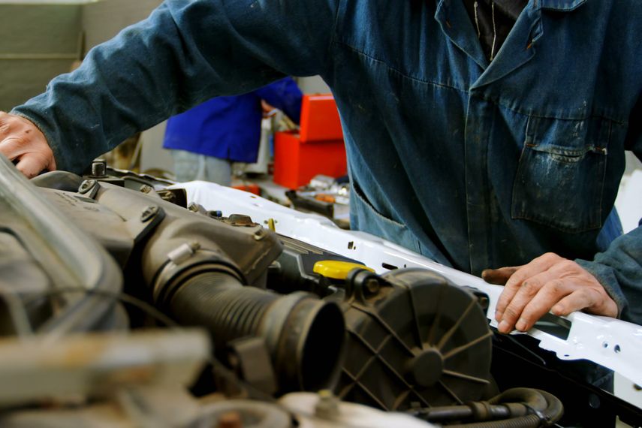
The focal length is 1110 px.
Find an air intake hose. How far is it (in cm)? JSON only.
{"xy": [268, 320], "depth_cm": 96.4}
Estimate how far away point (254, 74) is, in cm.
138.7
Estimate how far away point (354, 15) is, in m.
1.348
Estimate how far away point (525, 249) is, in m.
1.340
